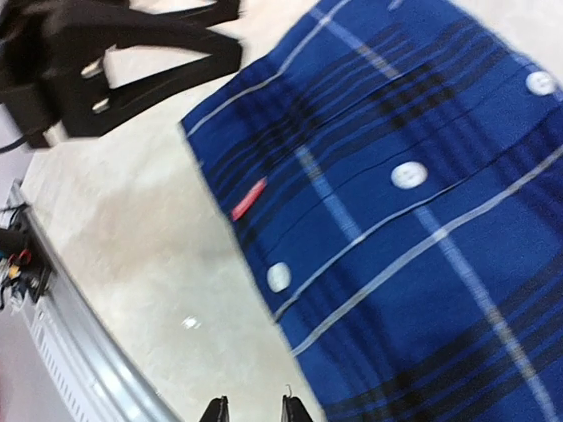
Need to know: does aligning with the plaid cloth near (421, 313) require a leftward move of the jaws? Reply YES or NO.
NO
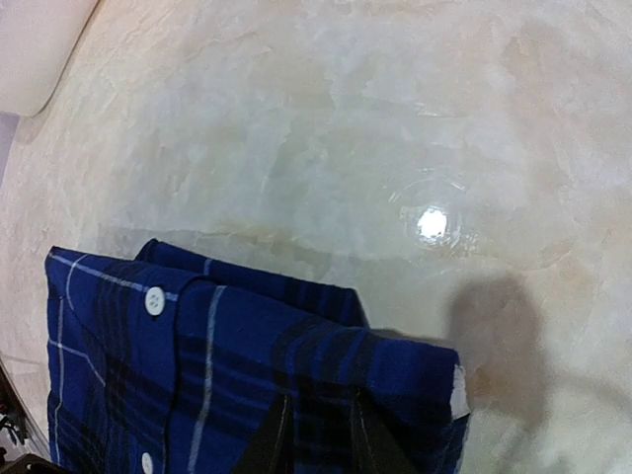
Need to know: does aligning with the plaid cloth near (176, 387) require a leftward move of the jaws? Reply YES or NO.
YES
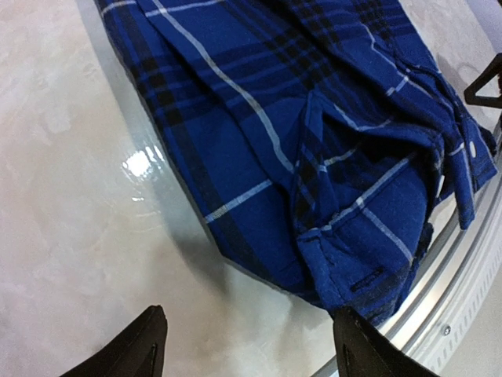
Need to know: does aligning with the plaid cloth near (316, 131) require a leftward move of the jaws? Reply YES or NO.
NO
